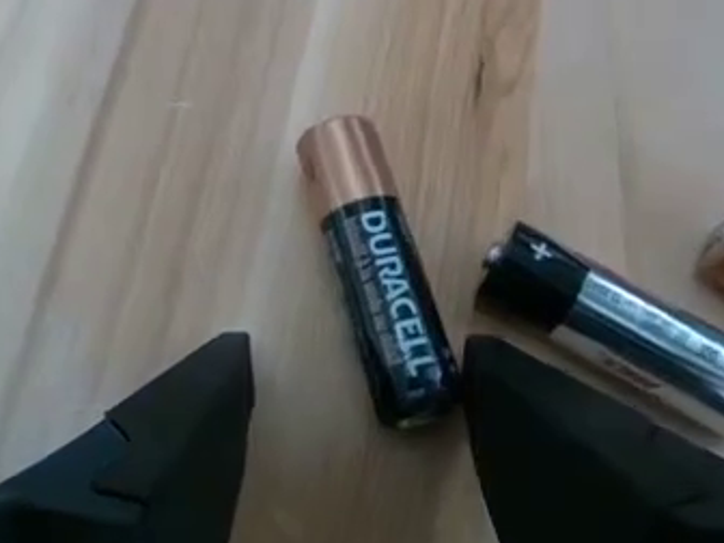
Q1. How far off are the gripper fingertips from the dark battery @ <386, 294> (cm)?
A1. 1.3

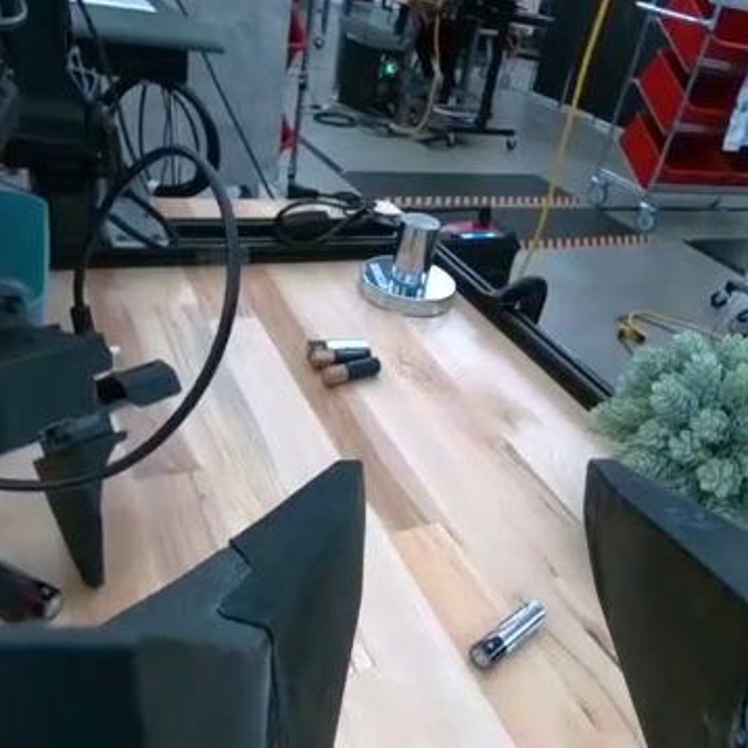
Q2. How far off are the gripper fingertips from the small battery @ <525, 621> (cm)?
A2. 27.9

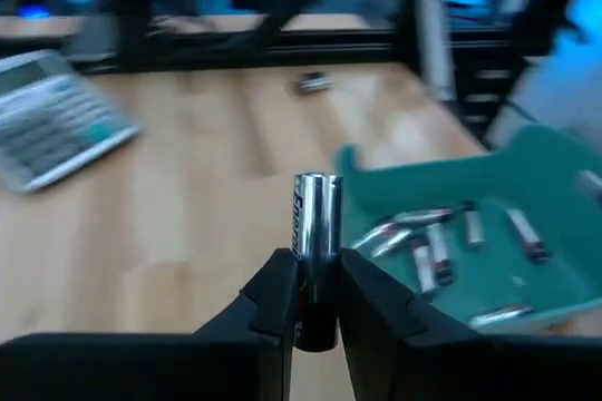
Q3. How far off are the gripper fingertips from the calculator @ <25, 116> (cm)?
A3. 36.2

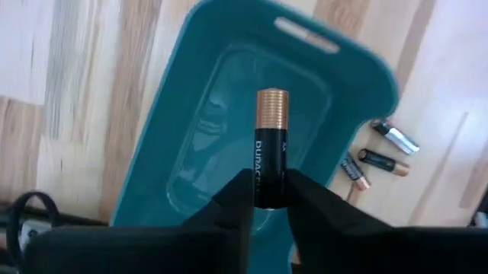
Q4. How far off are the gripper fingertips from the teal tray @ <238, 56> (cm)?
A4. 15.3

